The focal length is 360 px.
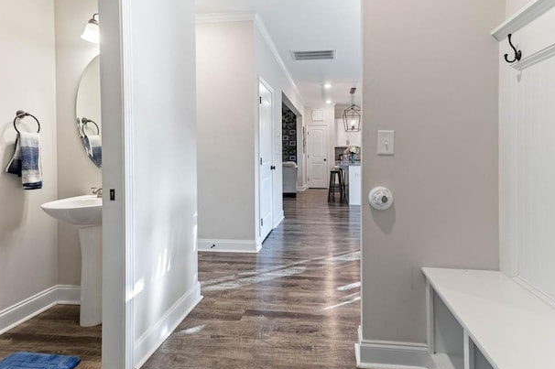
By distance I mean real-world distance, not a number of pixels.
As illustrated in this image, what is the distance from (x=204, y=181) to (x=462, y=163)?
2942 millimetres

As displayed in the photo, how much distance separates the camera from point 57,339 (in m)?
2.10

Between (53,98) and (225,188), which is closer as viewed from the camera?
(53,98)

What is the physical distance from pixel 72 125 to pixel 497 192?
2.72m

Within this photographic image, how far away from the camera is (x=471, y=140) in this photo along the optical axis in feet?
5.59

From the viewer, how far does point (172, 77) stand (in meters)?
2.27

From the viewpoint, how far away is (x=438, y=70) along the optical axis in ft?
5.63

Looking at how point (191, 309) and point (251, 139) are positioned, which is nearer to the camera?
point (191, 309)

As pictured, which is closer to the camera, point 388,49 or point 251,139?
point 388,49

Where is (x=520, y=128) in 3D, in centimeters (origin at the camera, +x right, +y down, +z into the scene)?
(103, -24, 151)

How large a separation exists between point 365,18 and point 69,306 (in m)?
2.72

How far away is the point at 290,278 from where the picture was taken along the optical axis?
3.13m

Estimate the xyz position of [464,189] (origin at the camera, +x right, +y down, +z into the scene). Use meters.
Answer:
(0.90, 0.02, 1.72)

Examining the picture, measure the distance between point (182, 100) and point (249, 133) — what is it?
1.58 metres

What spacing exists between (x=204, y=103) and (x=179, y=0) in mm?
1724

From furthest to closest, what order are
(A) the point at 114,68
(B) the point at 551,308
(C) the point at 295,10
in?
1. (C) the point at 295,10
2. (A) the point at 114,68
3. (B) the point at 551,308

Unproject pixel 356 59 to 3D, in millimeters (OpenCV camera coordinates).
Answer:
(1288, -2024, 5810)

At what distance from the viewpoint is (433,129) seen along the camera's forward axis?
1728 millimetres

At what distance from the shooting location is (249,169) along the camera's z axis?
3.99 metres

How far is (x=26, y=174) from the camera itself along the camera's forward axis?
7.32 feet

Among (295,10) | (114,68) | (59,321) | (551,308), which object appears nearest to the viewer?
(551,308)

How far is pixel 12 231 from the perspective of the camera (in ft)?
7.52

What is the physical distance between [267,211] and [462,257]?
3326 millimetres
